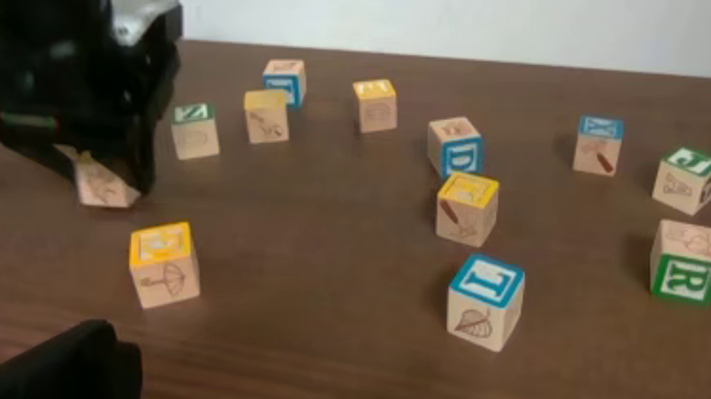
Along the gripper's pointing direction, the yellow cube seen at x=166, y=276 lies ahead of the fingertips by 191 millimetres.
To be in line with the yellow cube seen at x=166, y=276, the fingertips should slide 137 millimetres left.
With the gripper as reference, the green-bordered cube seen at x=685, y=259 sits to the right.
Along the gripper's pointing direction, the green-bordered cube seen at x=685, y=259 lies ahead of the fingertips by 203 millimetres.
